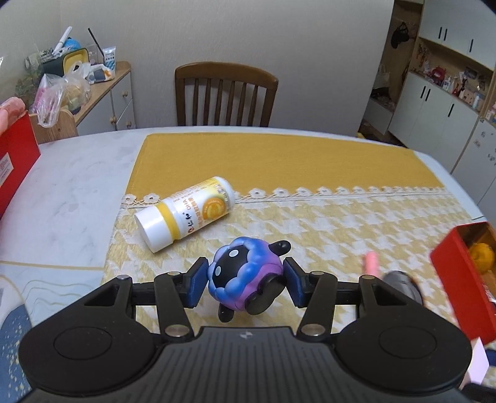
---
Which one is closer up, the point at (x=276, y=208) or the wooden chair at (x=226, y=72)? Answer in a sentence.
It looks like the point at (x=276, y=208) is nearer.
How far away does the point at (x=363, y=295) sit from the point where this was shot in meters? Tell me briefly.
Roughly 0.077 metres from the viewpoint.
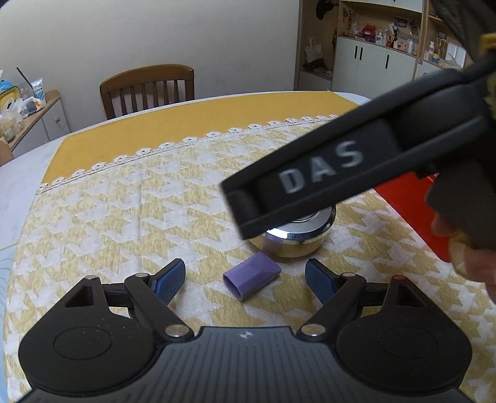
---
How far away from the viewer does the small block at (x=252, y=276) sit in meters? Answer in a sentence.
The depth is 0.152 metres.
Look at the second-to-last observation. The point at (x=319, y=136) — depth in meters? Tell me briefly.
Approximately 0.473 metres.
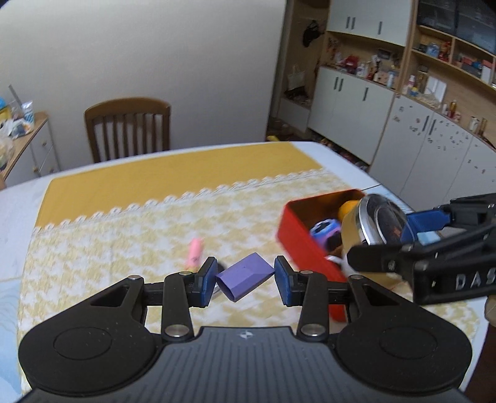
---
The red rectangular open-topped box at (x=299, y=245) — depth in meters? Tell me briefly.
About 0.311 metres.
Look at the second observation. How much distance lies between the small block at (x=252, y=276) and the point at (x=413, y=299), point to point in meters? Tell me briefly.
Roughly 0.105 metres.
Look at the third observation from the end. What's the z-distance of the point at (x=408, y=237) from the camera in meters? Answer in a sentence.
I'd say 0.289 metres.
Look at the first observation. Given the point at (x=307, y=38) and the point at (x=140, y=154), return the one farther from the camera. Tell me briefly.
Farther: the point at (x=307, y=38)
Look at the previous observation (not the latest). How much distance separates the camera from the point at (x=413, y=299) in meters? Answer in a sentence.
The point at (x=413, y=299) sits about 0.068 metres away.
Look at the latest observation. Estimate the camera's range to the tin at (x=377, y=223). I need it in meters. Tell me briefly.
Roughly 0.138 metres from the viewpoint.
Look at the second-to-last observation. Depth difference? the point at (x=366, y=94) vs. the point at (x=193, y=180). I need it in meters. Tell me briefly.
Just about 1.713 metres.
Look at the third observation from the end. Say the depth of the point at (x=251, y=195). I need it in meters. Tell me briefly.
Close to 0.312 metres.
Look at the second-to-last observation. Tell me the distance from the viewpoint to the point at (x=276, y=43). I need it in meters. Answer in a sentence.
It's roughly 1.061 metres from the lens.
